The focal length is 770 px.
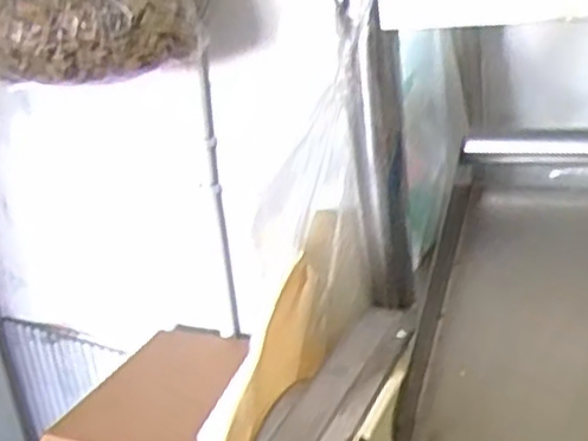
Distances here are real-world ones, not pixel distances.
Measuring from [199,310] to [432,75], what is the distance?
825 millimetres

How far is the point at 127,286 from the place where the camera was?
134.9 cm

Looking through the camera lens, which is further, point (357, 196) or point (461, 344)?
point (357, 196)

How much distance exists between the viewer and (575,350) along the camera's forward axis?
478 mm

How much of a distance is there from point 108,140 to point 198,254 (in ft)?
0.896

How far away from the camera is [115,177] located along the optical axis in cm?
121.2

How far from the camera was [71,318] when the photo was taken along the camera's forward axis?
132.3 centimetres

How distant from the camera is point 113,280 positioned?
4.384 ft

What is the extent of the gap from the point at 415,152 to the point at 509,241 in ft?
0.583

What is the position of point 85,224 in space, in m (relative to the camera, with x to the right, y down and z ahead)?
(-0.338, 0.007, 1.249)

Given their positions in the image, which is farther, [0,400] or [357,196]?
[0,400]

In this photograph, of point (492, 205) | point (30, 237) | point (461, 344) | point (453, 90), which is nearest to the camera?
point (461, 344)

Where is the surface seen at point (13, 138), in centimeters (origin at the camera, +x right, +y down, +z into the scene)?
(-40.8, -12.0, 111.0)

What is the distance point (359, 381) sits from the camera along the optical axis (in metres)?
0.454

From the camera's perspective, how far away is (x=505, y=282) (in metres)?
0.518

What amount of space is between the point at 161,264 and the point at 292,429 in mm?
950

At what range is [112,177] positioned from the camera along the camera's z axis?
1.210 meters

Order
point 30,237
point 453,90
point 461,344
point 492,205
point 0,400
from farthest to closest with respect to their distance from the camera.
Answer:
point 0,400
point 30,237
point 453,90
point 492,205
point 461,344

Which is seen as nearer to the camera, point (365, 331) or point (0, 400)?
point (365, 331)

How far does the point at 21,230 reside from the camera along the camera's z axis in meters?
1.197

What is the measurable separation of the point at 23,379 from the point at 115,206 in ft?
1.162

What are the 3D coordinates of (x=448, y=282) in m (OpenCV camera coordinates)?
(0.104, 0.042, 0.526)

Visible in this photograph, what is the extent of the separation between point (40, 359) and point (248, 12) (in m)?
0.719
